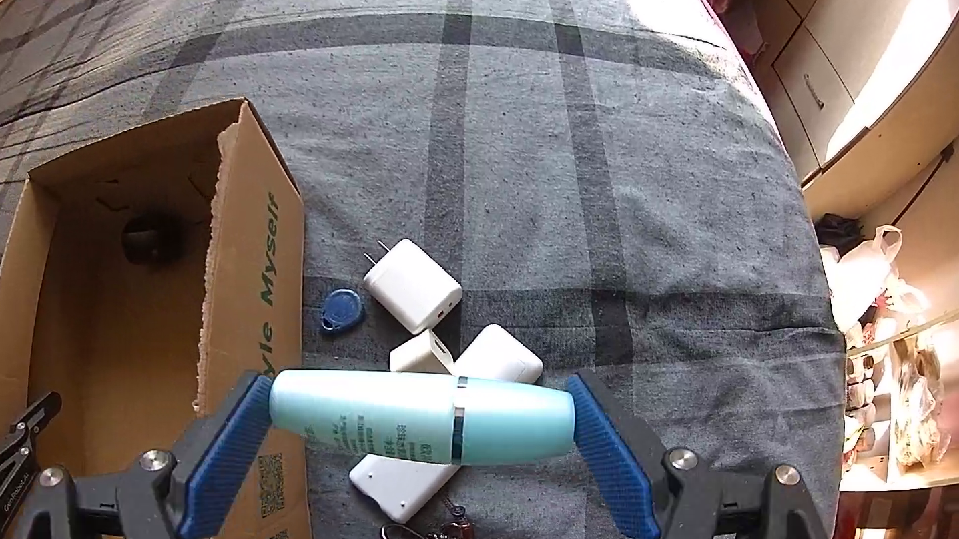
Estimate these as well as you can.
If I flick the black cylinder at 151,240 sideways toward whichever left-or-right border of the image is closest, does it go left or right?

Left

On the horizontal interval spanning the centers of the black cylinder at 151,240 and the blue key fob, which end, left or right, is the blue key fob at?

Right

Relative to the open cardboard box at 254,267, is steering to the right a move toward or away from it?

Away from

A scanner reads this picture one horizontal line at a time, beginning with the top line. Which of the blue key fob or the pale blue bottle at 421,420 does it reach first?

The blue key fob

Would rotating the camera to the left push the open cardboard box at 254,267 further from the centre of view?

No

